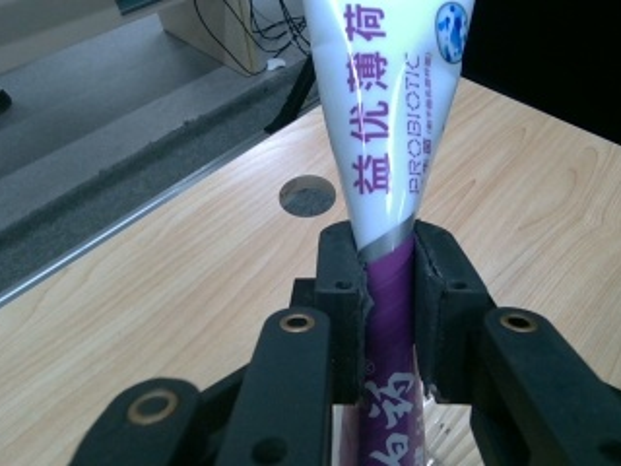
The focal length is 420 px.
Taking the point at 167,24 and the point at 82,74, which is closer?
the point at 82,74

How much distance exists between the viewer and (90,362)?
285 millimetres

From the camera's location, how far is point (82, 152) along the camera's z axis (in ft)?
4.489

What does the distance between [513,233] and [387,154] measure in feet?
0.910

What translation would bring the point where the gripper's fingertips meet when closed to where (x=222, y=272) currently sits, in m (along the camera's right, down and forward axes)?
(-0.083, 0.022, 0.209)

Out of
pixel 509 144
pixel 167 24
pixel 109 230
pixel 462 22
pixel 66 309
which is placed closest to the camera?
pixel 462 22

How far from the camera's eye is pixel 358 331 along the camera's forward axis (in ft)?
0.255

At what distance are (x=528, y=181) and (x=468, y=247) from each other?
9.8 centimetres

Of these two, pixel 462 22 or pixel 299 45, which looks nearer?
pixel 462 22

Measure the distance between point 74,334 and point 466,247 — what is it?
28.9 centimetres

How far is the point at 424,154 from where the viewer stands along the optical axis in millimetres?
90

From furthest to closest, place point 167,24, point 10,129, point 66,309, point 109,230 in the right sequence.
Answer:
point 167,24 > point 10,129 > point 109,230 > point 66,309

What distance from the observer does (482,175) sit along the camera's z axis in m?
0.367

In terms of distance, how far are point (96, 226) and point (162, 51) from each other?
2.934 feet

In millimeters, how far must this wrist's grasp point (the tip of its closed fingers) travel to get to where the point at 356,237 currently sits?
21

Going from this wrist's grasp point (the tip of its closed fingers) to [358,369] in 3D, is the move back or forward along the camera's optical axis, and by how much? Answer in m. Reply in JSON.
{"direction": "back", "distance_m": 0.033}

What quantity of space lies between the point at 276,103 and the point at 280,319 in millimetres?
1505

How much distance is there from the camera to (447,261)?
0.084 m

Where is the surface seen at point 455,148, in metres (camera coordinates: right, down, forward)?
(0.138, -0.080, 0.391)

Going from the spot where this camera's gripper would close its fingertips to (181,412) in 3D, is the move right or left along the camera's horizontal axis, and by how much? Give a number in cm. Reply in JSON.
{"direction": "left", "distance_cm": 3.4}

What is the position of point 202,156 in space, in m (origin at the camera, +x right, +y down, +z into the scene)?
(-0.336, -0.241, 1.350)

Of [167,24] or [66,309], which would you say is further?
[167,24]

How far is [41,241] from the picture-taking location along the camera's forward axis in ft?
3.822

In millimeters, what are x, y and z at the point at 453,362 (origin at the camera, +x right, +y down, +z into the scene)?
(27, 24, 78)

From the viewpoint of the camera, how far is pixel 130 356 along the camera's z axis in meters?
0.286

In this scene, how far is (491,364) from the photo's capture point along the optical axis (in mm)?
66
